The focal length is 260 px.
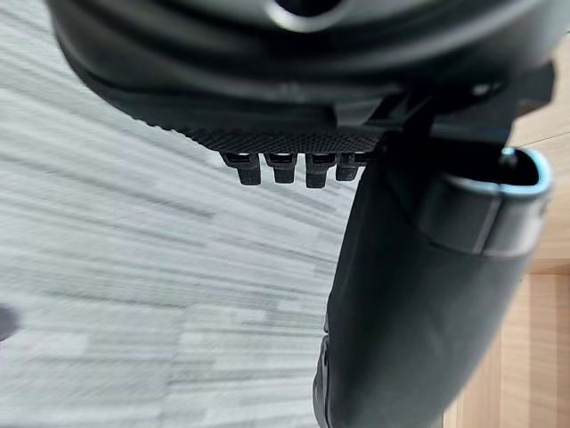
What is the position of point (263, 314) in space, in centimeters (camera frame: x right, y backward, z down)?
(-8.7, -67.7, 22.2)

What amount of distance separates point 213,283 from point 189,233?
0.128m

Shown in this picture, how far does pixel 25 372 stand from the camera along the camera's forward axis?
1.391 ft

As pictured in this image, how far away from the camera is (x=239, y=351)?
24.98 inches

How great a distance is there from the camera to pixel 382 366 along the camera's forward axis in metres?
0.052

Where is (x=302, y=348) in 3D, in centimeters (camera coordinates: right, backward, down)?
(1.4, -73.7, 33.6)

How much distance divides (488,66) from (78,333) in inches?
25.06

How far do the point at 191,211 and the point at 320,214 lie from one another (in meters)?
0.373

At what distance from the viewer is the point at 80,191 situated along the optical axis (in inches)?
19.23

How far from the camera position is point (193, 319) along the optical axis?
581 mm

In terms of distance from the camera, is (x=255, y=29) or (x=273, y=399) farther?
(x=273, y=399)

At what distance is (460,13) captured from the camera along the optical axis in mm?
37

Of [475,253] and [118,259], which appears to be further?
[118,259]

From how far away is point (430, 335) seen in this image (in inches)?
1.85

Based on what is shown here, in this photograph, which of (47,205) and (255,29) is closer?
(255,29)

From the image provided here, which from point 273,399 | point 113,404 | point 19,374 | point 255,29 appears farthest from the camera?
point 273,399

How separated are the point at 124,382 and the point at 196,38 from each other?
0.646 metres

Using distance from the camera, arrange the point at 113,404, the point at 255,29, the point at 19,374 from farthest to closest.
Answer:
the point at 113,404 > the point at 19,374 > the point at 255,29

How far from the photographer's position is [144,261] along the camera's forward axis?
53.7 centimetres

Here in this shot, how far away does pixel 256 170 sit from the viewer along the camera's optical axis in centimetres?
16.1

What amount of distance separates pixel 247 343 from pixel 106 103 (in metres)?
0.597

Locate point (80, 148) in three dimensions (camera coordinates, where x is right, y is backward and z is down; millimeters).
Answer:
(-405, -495, -146)
